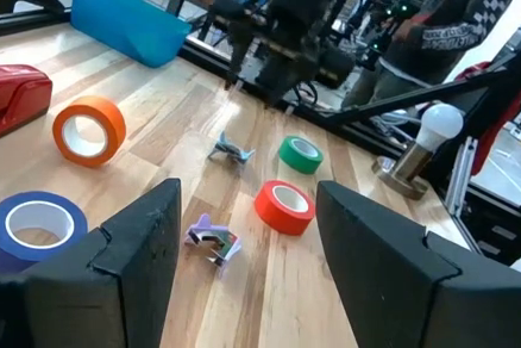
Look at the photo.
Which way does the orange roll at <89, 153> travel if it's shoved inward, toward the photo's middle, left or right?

Right

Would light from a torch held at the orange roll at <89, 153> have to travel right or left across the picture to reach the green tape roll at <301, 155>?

Right

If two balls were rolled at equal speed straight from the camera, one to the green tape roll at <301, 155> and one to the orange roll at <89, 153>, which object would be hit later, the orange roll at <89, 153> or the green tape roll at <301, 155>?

The green tape roll

